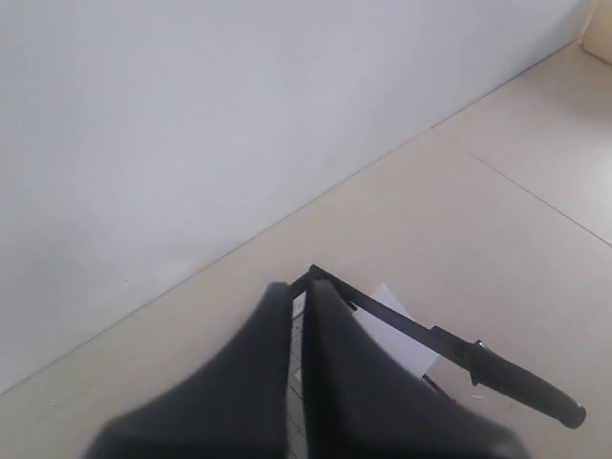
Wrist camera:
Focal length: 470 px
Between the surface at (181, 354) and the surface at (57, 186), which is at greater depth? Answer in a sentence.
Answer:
In terms of distance to the camera, between the surface at (181, 354) and the surface at (57, 186) the larger belongs to the surface at (181, 354).
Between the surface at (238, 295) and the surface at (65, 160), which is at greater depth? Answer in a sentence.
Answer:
In terms of distance to the camera, between the surface at (238, 295) and the surface at (65, 160) the larger belongs to the surface at (238, 295).
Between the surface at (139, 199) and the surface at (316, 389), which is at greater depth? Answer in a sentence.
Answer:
In terms of distance to the camera, between the surface at (139, 199) and the surface at (316, 389) the larger belongs to the surface at (139, 199).
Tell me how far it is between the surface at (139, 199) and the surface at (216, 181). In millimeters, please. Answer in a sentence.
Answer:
Measured in 3D, the distance from the surface at (139, 199) to the surface at (216, 181) is 98 millimetres.
